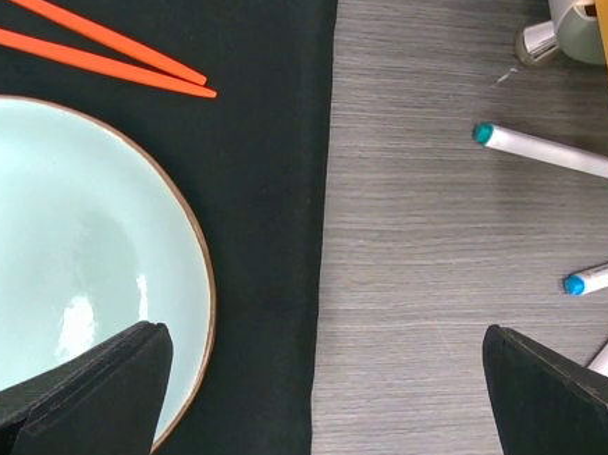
**Question:** If the robot's leftward approach in the camera view was meant to end in line with the teal-capped marker at x=496, y=138, which error did it make, stopped short or overshot?
**Answer:** Overshot.

**Question:** If you covered the half of the photo that doesn't show the teal-capped marker at x=496, y=138, which half would stay visible, right or left?
**Answer:** Right.

